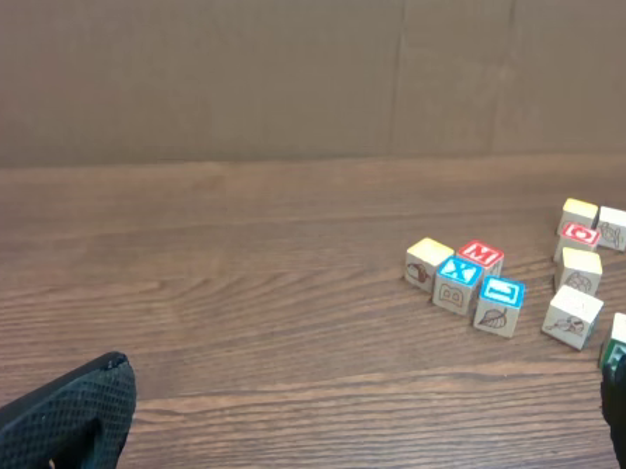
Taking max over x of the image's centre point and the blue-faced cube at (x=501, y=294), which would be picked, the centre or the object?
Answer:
the object
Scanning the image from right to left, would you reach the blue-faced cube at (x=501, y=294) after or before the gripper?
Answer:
before
